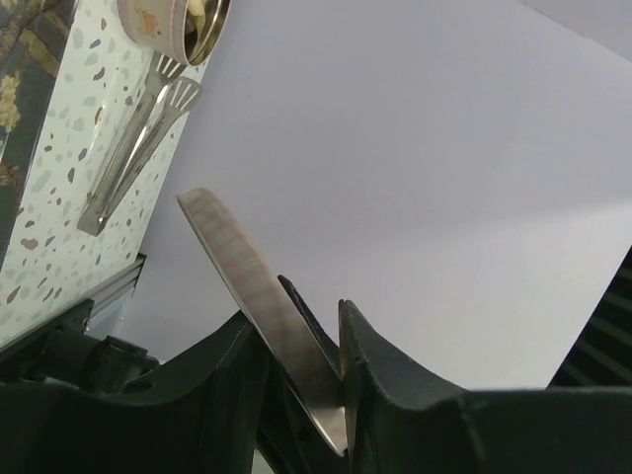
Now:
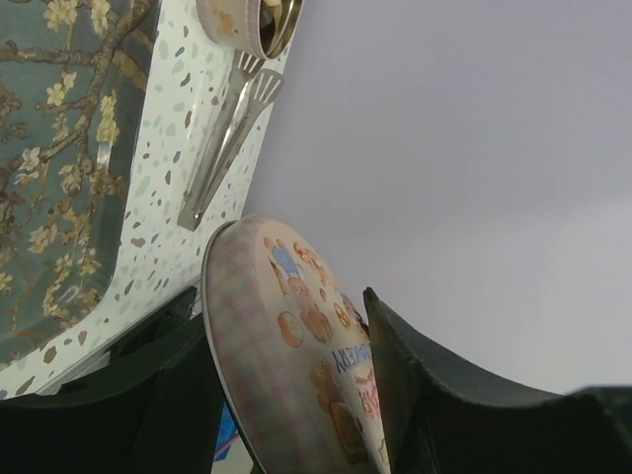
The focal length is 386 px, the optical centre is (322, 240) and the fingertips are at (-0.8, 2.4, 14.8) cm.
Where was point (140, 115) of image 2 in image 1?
[47, 102]
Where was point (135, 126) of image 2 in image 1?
[40, 114]
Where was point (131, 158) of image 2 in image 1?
[32, 148]
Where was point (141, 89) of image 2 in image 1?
[51, 75]
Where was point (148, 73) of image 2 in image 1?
[61, 59]
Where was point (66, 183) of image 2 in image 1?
out of view
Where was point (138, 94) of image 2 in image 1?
[47, 79]
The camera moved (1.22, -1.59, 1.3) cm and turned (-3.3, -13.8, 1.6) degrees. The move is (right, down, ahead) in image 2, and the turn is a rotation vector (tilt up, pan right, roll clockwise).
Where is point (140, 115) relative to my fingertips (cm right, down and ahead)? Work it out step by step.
Same point in image 1: (47, 102)
Lens distortion: small
Corrected for the turn = (47, 102) rotated by (3.3, 13.8, -1.6) degrees = (161, 101)
Disparity in x = 161 - 140 = 21 px
Pixels from centre = 161 - 322 = -161 px
Depth = (focal length · move right - pixels from centre · move ahead) / disparity = (386 · 1.22 - (-161) · 1.3) / 21 = (470.92 - (-209.3)) / 21 = 680.22 / 21 = 32.4 cm
Right of the camera ≈ -15.4 cm
Down from the camera ≈ -10.6 cm
From the fingertips = (right, down, depth) - fingertips = (-15.4, -10.6, 32.4) - (-0.8, 2.4, 14.8) = (-14.6, -13.0, 17.6) cm
Between the fingers? no
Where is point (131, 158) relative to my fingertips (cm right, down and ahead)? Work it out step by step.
Same point in image 1: (32, 148)
Lens distortion: small
Corrected for the turn = (32, 148) rotated by (3.3, 13.8, -1.6) degrees = (152, 144)
Disparity in x = 152 - 131 = 21 px
Pixels from centre = 152 - 322 = -170 px
Depth = (focal length · move right - pixels from centre · move ahead) / disparity = (386 · 1.22 - (-170) · 1.3) / 21 = (470.92 - (-221)) / 21 = 691.92 / 21 = 32.9 cm
Right of the camera ≈ -16.4 cm
Down from the camera ≈ -7.0 cm
From the fingertips = (right, down, depth) - fingertips = (-16.4, -7.0, 32.9) - (-0.8, 2.4, 14.8) = (-15.6, -9.4, 18.1) cm
Between the fingers? no
